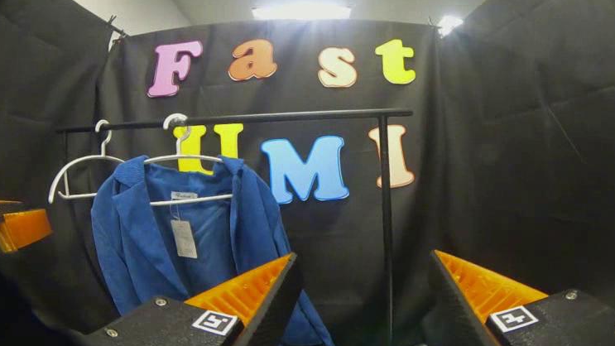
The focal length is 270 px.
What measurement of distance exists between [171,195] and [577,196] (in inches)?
34.83

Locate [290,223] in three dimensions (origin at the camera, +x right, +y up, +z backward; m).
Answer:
(-0.074, -0.238, -1.074)

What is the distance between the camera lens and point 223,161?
0.533m

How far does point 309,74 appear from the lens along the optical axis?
113.1cm

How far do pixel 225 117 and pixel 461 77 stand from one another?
1.038 m

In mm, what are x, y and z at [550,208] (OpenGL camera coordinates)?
(600, -136, -461)

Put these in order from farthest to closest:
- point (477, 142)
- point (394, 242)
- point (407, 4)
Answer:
point (407, 4), point (394, 242), point (477, 142)

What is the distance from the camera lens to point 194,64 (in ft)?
3.718

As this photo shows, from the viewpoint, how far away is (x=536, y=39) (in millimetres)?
436

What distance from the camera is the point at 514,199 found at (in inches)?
24.58

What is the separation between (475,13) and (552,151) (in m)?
0.767

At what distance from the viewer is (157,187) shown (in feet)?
1.550

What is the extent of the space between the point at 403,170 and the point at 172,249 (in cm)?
94.1

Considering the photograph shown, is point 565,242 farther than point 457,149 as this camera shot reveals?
No

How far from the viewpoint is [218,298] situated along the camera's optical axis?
0.346 ft

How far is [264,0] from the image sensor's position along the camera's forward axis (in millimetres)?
2197

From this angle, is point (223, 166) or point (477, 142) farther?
point (477, 142)

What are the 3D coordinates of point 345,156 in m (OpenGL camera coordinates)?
(0.159, 0.080, -1.102)

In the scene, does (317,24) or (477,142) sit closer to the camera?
(477,142)

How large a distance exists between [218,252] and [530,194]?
806 mm

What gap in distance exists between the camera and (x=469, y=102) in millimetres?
900

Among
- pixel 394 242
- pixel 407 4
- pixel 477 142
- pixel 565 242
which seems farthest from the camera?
pixel 407 4

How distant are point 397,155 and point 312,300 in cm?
81.1
